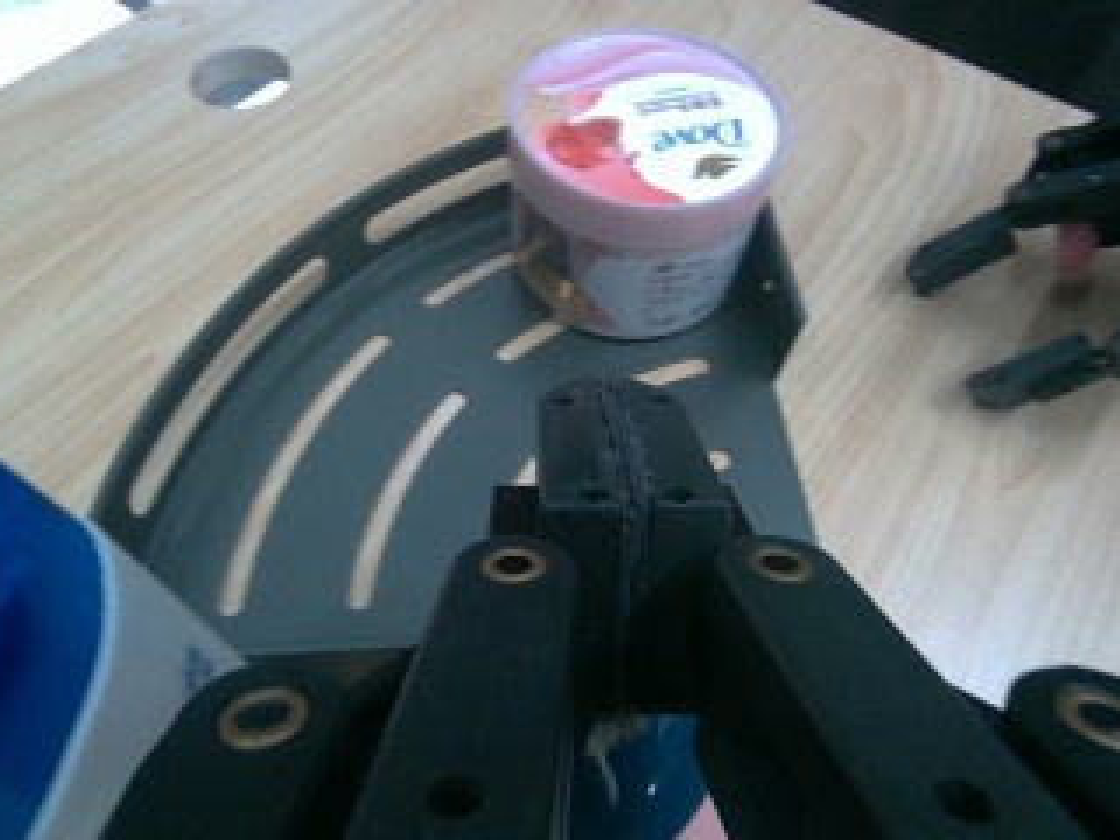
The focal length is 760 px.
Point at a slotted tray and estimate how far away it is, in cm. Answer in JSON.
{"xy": [334, 428], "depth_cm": 27.4}
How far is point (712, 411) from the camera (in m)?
0.282
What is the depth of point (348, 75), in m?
0.382
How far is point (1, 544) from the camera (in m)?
0.077
